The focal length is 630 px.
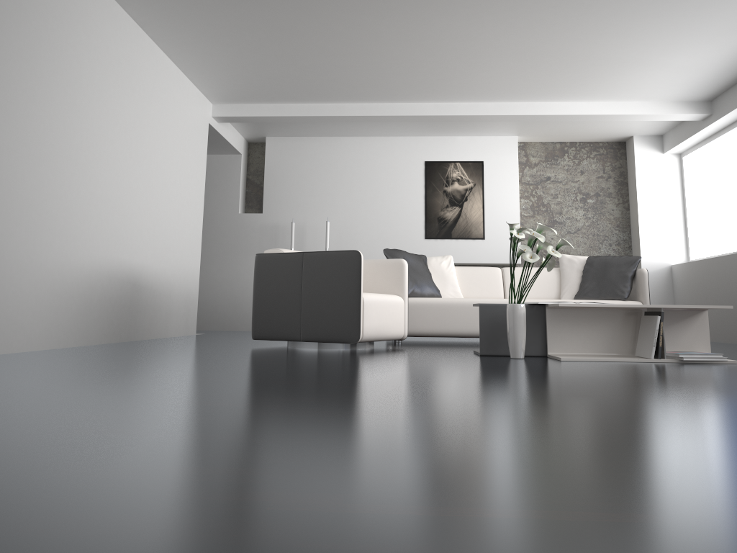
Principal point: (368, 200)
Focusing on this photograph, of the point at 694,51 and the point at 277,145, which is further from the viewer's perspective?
the point at 277,145

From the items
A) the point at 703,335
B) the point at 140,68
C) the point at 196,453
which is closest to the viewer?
the point at 196,453

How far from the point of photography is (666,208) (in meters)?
7.83

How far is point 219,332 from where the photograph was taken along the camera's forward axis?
24.2ft

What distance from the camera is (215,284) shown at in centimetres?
801

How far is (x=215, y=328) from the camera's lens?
7.91 metres

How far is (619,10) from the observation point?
4.74 metres

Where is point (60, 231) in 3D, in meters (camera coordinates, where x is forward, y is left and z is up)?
(3.97, 1.93, -0.19)

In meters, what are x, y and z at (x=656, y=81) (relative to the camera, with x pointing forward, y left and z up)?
(6.14, -2.79, 1.16)

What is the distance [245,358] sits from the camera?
3383mm

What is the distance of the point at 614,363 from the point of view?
132 inches

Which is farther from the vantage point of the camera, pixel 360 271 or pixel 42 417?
pixel 360 271

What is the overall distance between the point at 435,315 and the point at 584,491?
4500mm

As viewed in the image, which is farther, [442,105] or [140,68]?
[442,105]

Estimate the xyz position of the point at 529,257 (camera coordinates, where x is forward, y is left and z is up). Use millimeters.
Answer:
(3555, -902, -320)

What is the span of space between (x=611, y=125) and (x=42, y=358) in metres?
6.56

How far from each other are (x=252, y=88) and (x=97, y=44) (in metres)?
2.21

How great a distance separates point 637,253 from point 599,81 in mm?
2722

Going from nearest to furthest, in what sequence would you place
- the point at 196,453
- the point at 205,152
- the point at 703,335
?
the point at 196,453
the point at 703,335
the point at 205,152

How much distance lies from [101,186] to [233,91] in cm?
240

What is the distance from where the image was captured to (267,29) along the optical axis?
5.14 metres

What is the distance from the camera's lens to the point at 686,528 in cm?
75

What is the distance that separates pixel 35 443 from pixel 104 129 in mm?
3730
